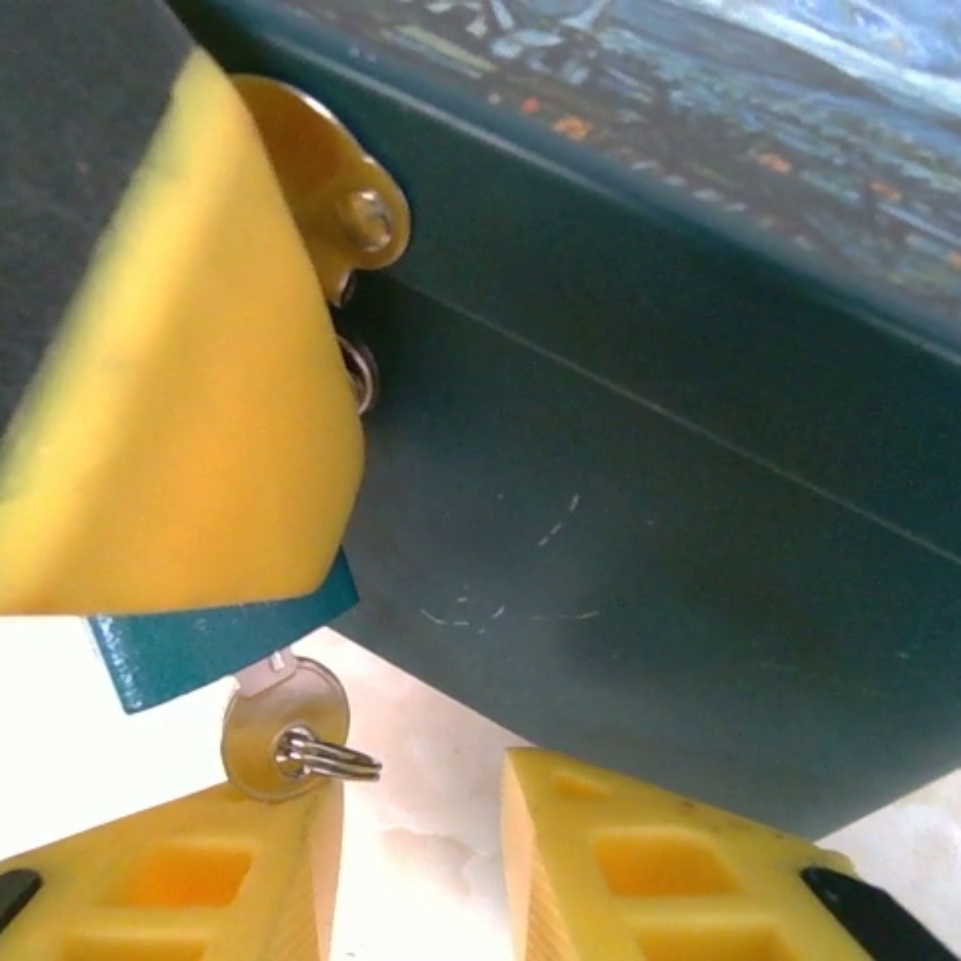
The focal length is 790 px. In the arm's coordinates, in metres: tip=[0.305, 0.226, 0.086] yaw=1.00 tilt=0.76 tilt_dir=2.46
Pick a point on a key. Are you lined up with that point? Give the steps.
Key: pixel (281, 727)
Going straight down, the gripper lands at: (381, 763)
Error right in the picture ≈ -0.017 m
Error up in the picture ≈ 0.007 m
Picture right, in the arm's axes = (cos(yaw), sin(yaw)) = (cos(1.00), sin(1.00)) = (0.540, 0.841)
Picture up, in the arm's axes = (-sin(yaw), cos(yaw)) = (-0.841, 0.540)
Move = error right * picture right + error up * picture up = -0.017 * (0.540, 0.841) + 0.007 * (-0.841, 0.540) = (-0.015, -0.011) m
New position = tip + move = (0.305, 0.226) + (-0.015, -0.011) = (0.290, 0.215) m
Length of the move = sqrt((-0.015)^2 + (-0.011)^2) = 0.019 m
Lined up (within 0.02 m)? 0.019 < 0.02, so yes
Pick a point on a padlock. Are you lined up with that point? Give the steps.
Padlock: pixel (189, 649)
Going straight down, the gripper lands at: (381, 763)
Error right in the picture ≈ -0.024 m
Error up in the picture ≈ 0.013 m
Picture right, in the arm's axes = (cos(yaw), sin(yaw)) = (cos(1.00), sin(1.00)) = (0.540, 0.841)
Picture up, in the arm's axes = (-sin(yaw), cos(yaw)) = (-0.841, 0.540)
Move = error right * picture right + error up * picture up = -0.024 * (0.540, 0.841) + 0.013 * (-0.841, 0.540) = (-0.024, -0.013) m
New position = tip + move = (0.305, 0.226) + (-0.024, -0.013) = (0.281, 0.213) m
Length of the move = sqrt((-0.024)^2 + (-0.013)^2) = 0.027 m
Lined up (within 0.02 m)? 0.027 >= 0.02, so no
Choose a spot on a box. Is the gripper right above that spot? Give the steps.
Box: pixel (719, 503)
Going straight down, the gripper lands at: (381, 763)
Error right in the picture ≈ 0.023 m
Error up in the picture ≈ 0.027 m
Picture right, in the arm's axes = (cos(yaw), sin(yaw)) = (cos(1.00), sin(1.00)) = (0.540, 0.841)
Picture up, in the arm's axes = (-sin(yaw), cos(yaw)) = (-0.841, 0.540)
Move = error right * picture right + error up * picture up = 0.023 * (0.540, 0.841) + 0.027 * (-0.841, 0.540) = (-0.010, 0.034) m
New position = tip + move = (0.305, 0.226) + (-0.010, 0.034) = (0.295, 0.260) m
Length of the move = sqrt((-0.010)^2 + 0.034^2) = 0.035 m
Lined up (within 0.02 m)? 0.035 >= 0.02, so no
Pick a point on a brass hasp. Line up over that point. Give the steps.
Brass hasp: pixel (335, 179)
Going straight down, the gripper lands at: (381, 763)
Error right in the picture ≈ -0.012 m
Error up in the picture ≈ 0.047 m
Picture right, in the arm's axes = (cos(yaw), sin(yaw)) = (cos(1.00), sin(1.00)) = (0.540, 0.841)
Picture up, in the arm's axes = (-sin(yaw), cos(yaw)) = (-0.841, 0.540)
Move = error right * picture right + error up * picture up = -0.012 * (0.540, 0.841) + 0.047 * (-0.841, 0.540) = (-0.046, 0.015) m
New position = tip + move = (0.305, 0.226) + (-0.046, 0.015) = (0.259, 0.241) m
Length of the move = sqrt((-0.046)^2 + 0.015^2) = 0.048 m
Lined up before moving (within 0.02 m)? 0.048 >= 0.02, so no
